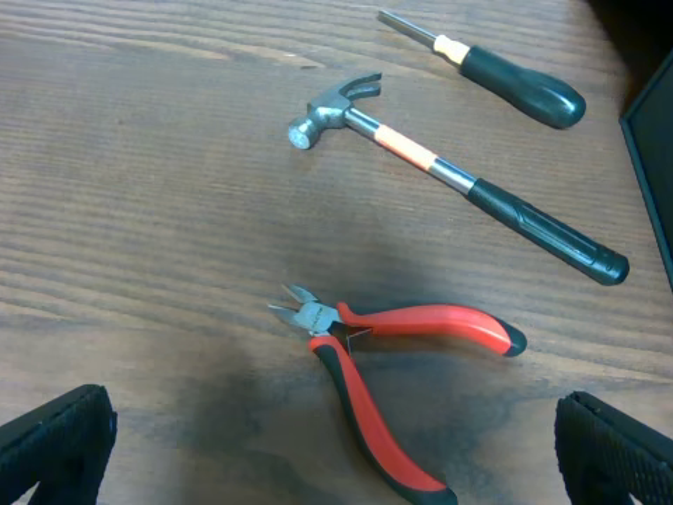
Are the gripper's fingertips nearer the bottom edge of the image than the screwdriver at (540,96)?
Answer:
Yes.
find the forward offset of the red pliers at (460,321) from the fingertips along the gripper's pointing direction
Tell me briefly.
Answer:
Estimated 8.9 cm.
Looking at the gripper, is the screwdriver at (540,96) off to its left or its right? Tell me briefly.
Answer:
I'm going with right.
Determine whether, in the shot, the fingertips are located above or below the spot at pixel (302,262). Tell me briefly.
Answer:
In the shot, the fingertips are below the spot at pixel (302,262).
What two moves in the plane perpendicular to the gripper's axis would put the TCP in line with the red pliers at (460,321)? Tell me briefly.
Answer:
It's 5.2 cm to the right and 3.8 cm down.
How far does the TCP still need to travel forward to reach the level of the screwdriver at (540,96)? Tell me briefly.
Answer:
20.0 cm forward.
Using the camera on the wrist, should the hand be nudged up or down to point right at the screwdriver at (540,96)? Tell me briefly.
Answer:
In the picture, up.
